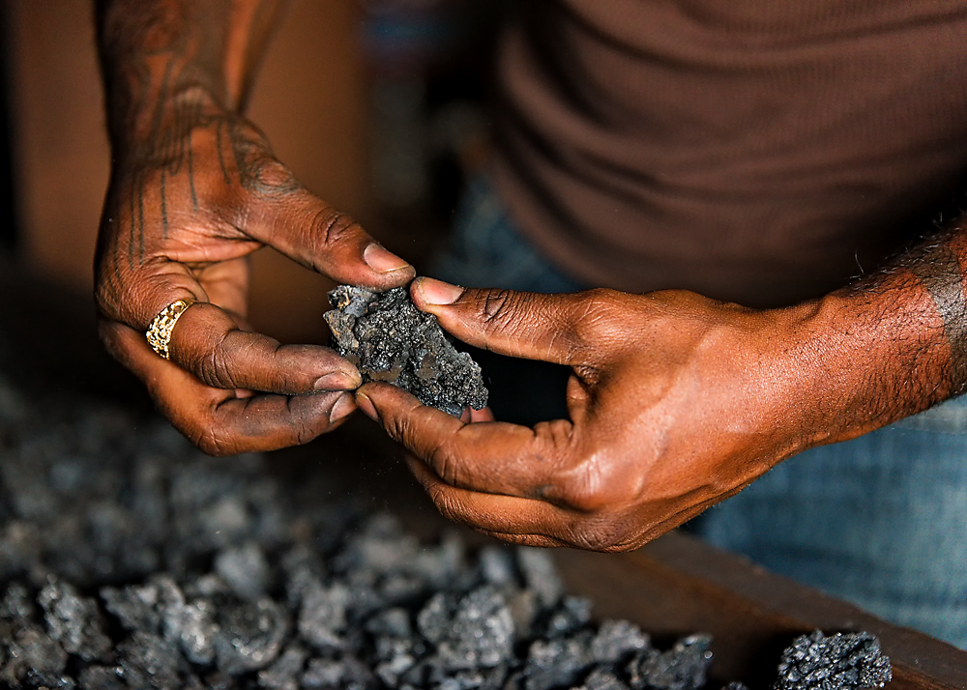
**wondering how long the chunk of ore near 402,349 is**
67 millimeters

**How far does the gold ring lie from the point of view of this shot?**
402 millimeters

